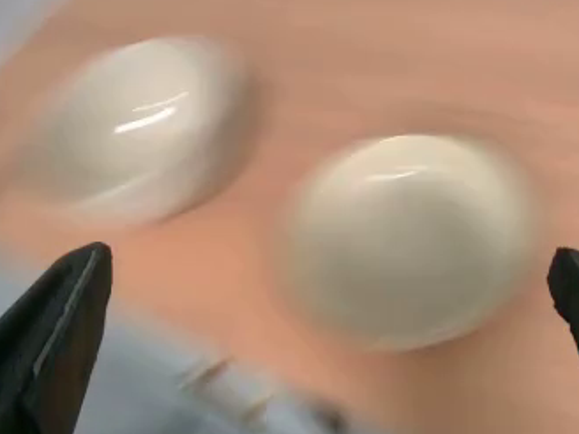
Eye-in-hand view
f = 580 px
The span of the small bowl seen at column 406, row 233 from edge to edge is 5.3 in.
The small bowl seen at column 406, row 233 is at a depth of 12.6 in.
